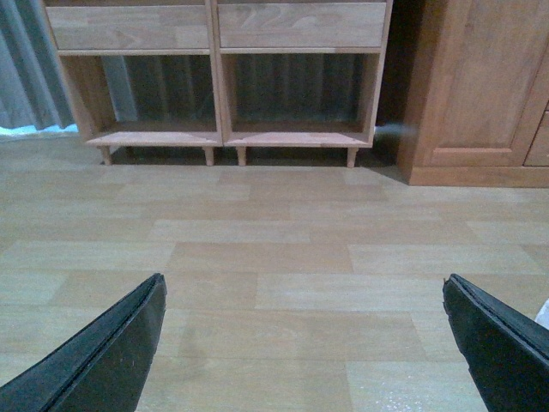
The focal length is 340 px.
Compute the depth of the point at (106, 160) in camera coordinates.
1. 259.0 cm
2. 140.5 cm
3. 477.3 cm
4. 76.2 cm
2
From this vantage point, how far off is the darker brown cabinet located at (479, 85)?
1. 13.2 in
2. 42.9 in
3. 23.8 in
2
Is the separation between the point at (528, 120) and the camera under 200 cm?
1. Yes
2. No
1
